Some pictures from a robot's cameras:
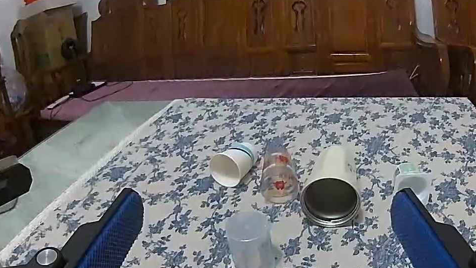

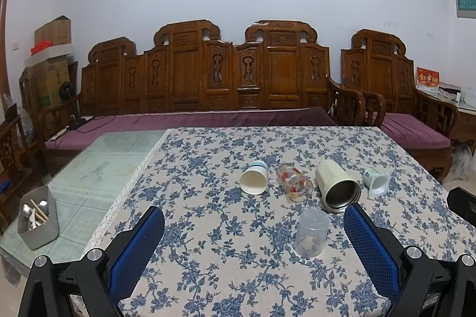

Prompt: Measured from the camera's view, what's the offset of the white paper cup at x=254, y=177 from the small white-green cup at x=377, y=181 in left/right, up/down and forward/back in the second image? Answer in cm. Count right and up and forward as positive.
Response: [-32.4, 1.5, 2.9]

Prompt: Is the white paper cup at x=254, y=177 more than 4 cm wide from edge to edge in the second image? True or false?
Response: True

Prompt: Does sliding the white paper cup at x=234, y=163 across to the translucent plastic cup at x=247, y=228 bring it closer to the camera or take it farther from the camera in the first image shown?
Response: closer

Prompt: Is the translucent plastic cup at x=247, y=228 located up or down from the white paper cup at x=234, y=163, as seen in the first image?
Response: down

